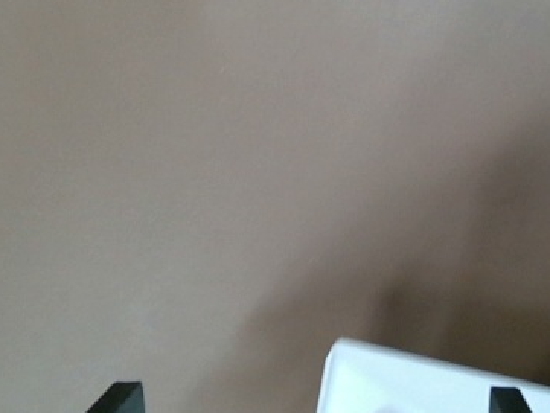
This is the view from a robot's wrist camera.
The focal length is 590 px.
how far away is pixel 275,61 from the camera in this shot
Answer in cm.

44.3

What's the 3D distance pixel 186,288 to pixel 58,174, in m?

0.145

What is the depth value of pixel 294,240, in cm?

48.7

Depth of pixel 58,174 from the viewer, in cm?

53.0

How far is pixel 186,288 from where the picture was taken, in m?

0.531

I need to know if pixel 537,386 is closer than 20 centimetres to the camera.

No.

